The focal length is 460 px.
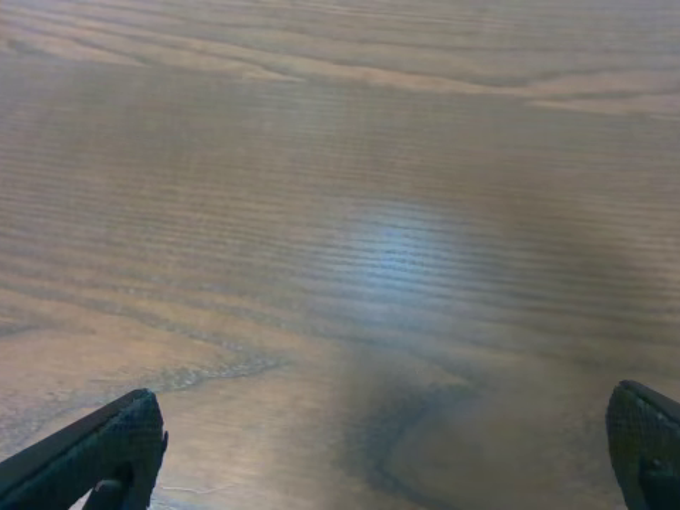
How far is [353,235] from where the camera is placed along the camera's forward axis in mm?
231

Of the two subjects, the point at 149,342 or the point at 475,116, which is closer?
the point at 149,342

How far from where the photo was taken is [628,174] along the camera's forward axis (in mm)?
241

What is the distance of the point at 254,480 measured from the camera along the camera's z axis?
17.5 cm

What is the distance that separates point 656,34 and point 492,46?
0.393 ft

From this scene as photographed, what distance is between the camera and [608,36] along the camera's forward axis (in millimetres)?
305

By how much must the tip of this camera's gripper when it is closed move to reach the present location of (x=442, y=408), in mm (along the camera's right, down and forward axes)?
(35, 28, 90)

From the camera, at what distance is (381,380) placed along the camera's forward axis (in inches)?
7.56

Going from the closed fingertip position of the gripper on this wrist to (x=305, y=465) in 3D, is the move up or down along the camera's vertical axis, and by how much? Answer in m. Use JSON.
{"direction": "down", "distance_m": 0.046}

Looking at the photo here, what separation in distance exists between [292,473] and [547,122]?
0.764ft

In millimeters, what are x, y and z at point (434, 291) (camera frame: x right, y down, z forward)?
(44, 17, 212)

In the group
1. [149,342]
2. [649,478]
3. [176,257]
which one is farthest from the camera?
[176,257]

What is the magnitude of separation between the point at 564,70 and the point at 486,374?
0.216m

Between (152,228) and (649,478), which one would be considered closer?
(649,478)

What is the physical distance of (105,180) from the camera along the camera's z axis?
257mm

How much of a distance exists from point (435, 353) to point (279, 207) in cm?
10.9

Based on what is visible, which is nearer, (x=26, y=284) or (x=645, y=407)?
(x=645, y=407)

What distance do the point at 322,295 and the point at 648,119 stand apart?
22.3cm

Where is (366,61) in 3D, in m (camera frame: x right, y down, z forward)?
(0.018, -0.127, 0.300)

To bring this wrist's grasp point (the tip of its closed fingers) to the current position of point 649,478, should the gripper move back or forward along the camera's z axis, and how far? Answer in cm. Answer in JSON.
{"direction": "back", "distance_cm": 2.2}

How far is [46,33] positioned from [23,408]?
264 mm

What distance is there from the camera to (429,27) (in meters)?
0.317

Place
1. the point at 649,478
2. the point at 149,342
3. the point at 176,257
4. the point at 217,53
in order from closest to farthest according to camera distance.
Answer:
the point at 649,478
the point at 149,342
the point at 176,257
the point at 217,53

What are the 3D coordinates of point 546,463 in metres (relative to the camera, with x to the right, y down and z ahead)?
(0.079, 0.081, 0.171)

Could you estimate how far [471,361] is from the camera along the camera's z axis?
19.4 cm

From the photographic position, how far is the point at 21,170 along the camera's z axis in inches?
10.38

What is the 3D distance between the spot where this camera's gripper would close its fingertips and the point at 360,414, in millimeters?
96
